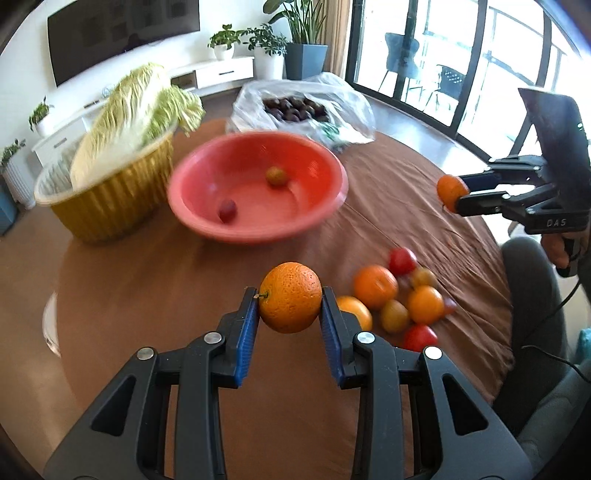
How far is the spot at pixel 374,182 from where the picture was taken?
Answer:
As far as I can tell, the spot at pixel 374,182 is 32.8 centimetres from the camera.
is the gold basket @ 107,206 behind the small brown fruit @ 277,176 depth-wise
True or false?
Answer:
False.
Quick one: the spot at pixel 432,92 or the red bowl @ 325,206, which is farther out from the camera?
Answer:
Measured from the camera, the farther of the red bowl @ 325,206 and the spot at pixel 432,92 is the spot at pixel 432,92.
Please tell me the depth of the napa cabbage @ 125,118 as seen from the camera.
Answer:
The z-distance from the camera to the napa cabbage @ 125,118 is 19.7 centimetres.
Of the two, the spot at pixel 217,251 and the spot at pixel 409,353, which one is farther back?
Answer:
Between the spot at pixel 217,251 and the spot at pixel 409,353, the more distant from the lens is the spot at pixel 217,251.
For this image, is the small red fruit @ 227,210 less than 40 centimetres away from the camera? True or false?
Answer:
True.
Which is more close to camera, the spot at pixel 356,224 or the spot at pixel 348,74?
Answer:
Of the spot at pixel 356,224 and the spot at pixel 348,74, nearest the camera position is the spot at pixel 356,224.
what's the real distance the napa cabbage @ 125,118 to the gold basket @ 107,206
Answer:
Taking depth into account, the napa cabbage @ 125,118 and the gold basket @ 107,206 are 11.0 centimetres apart.
